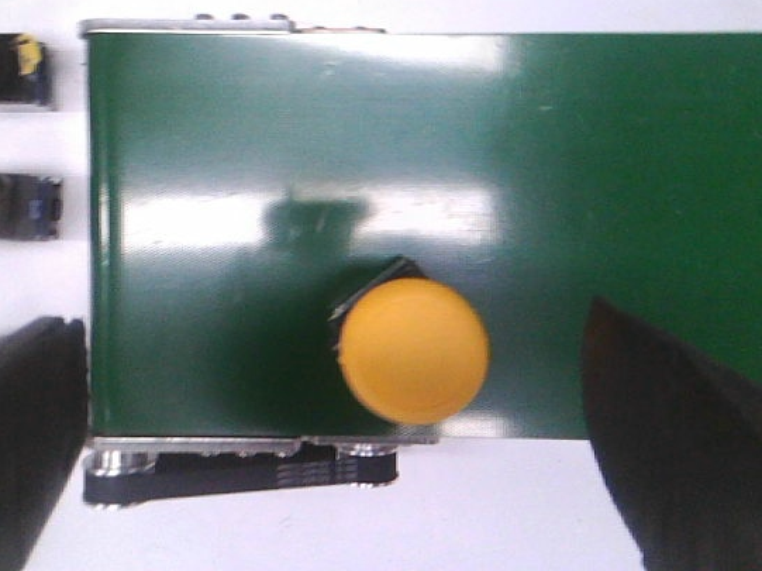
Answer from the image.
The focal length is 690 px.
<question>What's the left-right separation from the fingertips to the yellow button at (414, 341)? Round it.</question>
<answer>Right 2 cm</answer>
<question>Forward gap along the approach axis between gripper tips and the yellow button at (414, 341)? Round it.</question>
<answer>Roughly 5 cm</answer>
